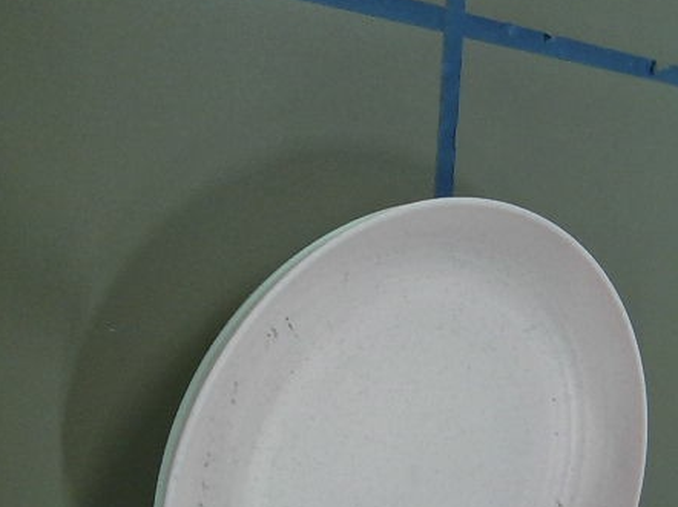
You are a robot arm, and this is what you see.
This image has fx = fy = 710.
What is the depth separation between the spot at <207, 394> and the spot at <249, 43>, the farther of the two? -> Estimated 3.6 cm.
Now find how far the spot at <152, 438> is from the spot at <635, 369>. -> About 21.2 cm, straight-line.
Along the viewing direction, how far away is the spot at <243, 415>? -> Approximately 24.3 cm.
